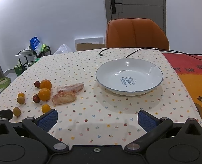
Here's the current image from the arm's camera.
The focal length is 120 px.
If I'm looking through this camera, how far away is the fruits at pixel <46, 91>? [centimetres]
34.2
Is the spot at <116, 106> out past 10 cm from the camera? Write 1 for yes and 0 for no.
1
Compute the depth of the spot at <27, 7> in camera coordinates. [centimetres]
158.9
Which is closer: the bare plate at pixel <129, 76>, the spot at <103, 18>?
bare plate at pixel <129, 76>
